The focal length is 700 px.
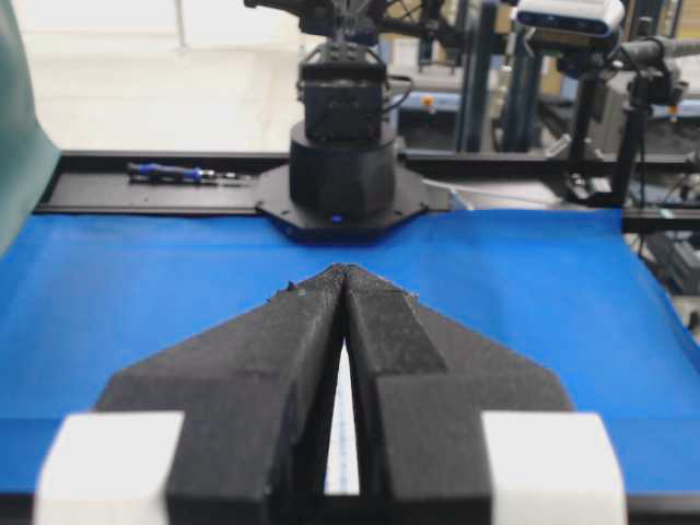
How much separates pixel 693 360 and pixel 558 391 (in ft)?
0.152

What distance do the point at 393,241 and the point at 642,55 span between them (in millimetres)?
337

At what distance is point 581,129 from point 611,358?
844 mm

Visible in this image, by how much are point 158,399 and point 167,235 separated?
0.721 metres

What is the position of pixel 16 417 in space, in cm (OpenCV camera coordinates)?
(-4.2, 2.1, 9.0)

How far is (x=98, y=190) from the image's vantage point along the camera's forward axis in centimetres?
86.4

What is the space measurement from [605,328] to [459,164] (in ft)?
2.751

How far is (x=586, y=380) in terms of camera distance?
4.02 inches

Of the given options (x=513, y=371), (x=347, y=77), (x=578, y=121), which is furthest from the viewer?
(x=578, y=121)

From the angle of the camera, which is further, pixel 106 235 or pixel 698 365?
pixel 106 235

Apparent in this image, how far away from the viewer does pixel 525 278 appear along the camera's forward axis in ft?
2.293

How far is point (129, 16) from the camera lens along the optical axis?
423.5cm

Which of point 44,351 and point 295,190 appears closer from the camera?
point 44,351

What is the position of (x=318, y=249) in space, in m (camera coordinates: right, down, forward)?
(-0.020, -0.009, 0.740)

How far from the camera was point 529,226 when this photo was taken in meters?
0.786

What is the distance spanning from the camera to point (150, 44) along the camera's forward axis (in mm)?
4523

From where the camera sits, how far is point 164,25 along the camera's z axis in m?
4.266

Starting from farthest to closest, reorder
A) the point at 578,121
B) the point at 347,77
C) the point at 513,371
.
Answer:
the point at 578,121
the point at 347,77
the point at 513,371

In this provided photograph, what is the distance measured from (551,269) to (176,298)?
0.631m

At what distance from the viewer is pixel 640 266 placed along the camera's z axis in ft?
2.365

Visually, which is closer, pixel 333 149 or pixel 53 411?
pixel 53 411

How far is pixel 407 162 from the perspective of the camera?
0.930m

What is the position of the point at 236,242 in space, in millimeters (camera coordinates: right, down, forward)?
(-109, -17, 753)
